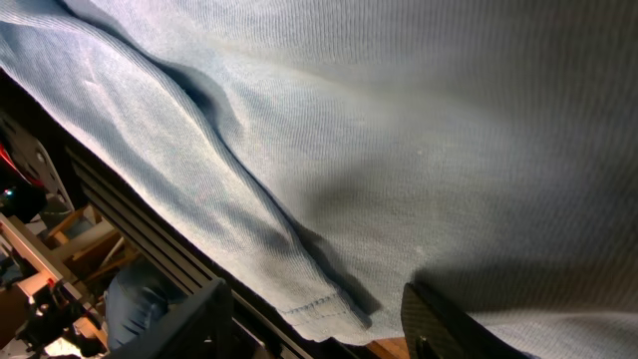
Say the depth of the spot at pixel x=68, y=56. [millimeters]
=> 134
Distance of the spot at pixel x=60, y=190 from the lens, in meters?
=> 0.223
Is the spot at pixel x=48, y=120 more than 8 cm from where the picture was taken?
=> Yes.
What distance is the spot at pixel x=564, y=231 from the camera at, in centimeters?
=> 7.1
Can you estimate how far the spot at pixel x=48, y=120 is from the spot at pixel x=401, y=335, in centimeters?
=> 22.4
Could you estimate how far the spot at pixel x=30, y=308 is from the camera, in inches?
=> 58.0
